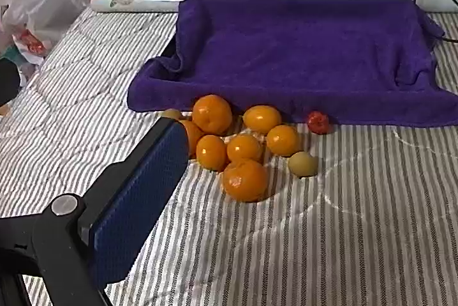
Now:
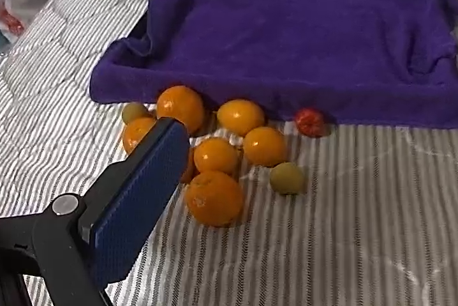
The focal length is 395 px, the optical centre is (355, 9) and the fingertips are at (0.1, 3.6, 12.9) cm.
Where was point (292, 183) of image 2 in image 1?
[306, 168]
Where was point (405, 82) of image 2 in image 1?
[392, 90]
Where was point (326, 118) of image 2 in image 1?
[330, 119]
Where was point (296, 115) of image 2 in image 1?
[307, 117]
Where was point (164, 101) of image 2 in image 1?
[199, 107]
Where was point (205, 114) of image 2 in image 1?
[232, 118]
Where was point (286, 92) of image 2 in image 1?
[298, 99]
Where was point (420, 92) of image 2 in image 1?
[404, 97]
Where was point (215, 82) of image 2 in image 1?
[241, 92]
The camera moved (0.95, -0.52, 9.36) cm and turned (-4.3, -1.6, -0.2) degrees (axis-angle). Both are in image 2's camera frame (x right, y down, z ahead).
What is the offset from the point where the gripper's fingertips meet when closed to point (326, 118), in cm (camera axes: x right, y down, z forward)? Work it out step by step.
Same point in image 1: (330, 119)
Lens distortion: too large to triangulate
Depth by eye ≈ 32.8 cm
Right of the camera ≈ -2.5 cm
Down from the camera ≈ 9.3 cm
Offset = (right, down, depth) - fingertips = (-2.5, 9.3, 32.8) - (0.1, 3.6, 12.9) = (-2.6, 5.7, 19.9) cm
Would closing now pinch that exact spot? no
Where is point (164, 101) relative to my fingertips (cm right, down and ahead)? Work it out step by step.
Same point in image 1: (199, 107)
Lens distortion: too large to triangulate
Depth by eye ≈ 30.2 cm
Right of the camera ≈ -16.3 cm
Down from the camera ≈ 7.9 cm
Offset = (right, down, depth) - fingertips = (-16.3, 7.9, 30.2) - (0.1, 3.6, 12.9) = (-16.4, 4.3, 17.3) cm
Would closing now pinch that exact spot? no
